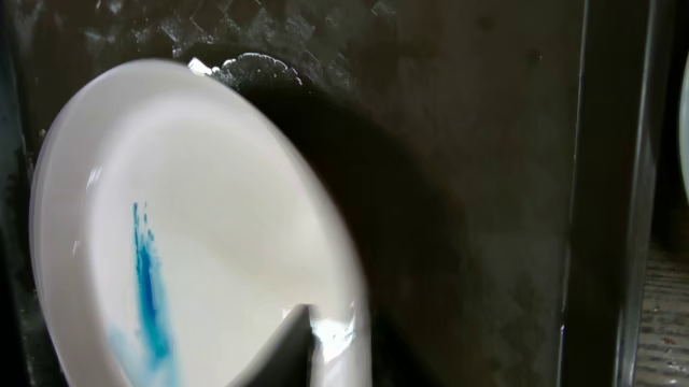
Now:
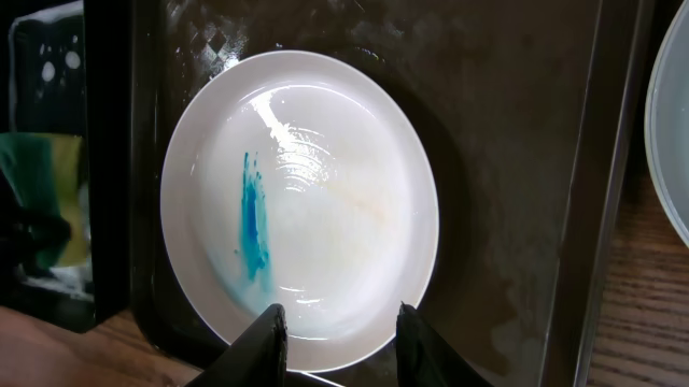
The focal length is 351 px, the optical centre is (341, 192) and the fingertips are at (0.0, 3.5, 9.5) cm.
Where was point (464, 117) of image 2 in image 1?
[411, 141]
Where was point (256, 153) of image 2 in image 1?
[146, 204]
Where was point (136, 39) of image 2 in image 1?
out of view
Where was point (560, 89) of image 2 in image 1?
[541, 92]
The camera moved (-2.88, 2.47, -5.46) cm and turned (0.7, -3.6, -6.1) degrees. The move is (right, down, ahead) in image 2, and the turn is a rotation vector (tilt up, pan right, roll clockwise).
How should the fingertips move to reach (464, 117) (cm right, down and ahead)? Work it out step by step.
Same point in image 1: (411, 141)
Lens distortion: small
Without the rotation = (411, 141) rotated by (-0.7, 3.6, 6.1) degrees = (439, 154)
Disparity in y = 154 - 117 = 37 px
Pixels from centre = 154 - 192 = -38 px
Depth = (focal length * move down - pixels from centre * move ahead) / disparity = (351 * 2.47 - (-38) * (-5.46)) / 37 = (866.97 - 207.48) / 37 = 659.49 / 37 = 17.8 cm
Right of the camera = (x - centre x) * depth / focal length = (464 - 341) * 17.8 / 351 = 6.2 cm
Down from the camera = (y - centre y) * depth / focal length = (117 - 192) * 17.8 / 351 = -3.8 cm
From the fingertips = (right, down, depth) - fingertips = (6.2, -3.8, 17.8) - (0.0, 3.5, 9.5) = (6.2, -7.3, 8.3) cm
If I closed now, would that point be between the fingertips? no
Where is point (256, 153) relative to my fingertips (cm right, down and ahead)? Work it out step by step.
Same point in image 1: (146, 204)
Lens distortion: small
Without the rotation = (146, 204) rotated by (-0.7, 3.6, 6.1) degrees = (173, 189)
Disparity in x = 173 - 256 = -83 px
Pixels from centre = 173 - 341 = -168 px
Depth = (focal length * move right - pixels from centre * move ahead) / disparity = (351 * (-2.88) - (-168) * (-5.46)) / (-83) = (-1010.88 - 917.28) / (-83) = -1928.16 / (-83) = 23.2 cm
Right of the camera = (x - centre x) * depth / focal length = (256 - 341) * 23.2 / 351 = -5.6 cm
Down from the camera = (y - centre y) * depth / focal length = (153 - 192) * 23.2 / 351 = -2.6 cm
From the fingertips = (right, down, depth) - fingertips = (-5.6, -2.6, 23.2) - (0.0, 3.5, 9.5) = (-5.6, -6.1, 13.7) cm
If I closed now, would that point be between the fingertips? no
